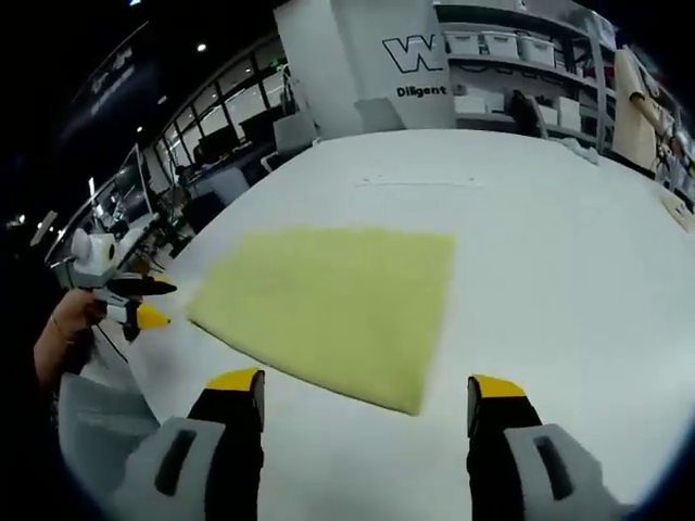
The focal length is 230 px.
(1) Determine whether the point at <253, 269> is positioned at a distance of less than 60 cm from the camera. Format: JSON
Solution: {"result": true}
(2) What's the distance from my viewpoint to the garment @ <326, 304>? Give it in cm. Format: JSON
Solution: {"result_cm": 25.3}
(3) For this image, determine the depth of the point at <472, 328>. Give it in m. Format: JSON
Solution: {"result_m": 0.193}
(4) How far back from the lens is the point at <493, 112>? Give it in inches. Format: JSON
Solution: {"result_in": 58.2}
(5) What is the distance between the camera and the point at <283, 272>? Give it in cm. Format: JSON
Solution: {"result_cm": 31.0}
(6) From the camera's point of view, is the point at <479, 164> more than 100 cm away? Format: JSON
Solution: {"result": false}
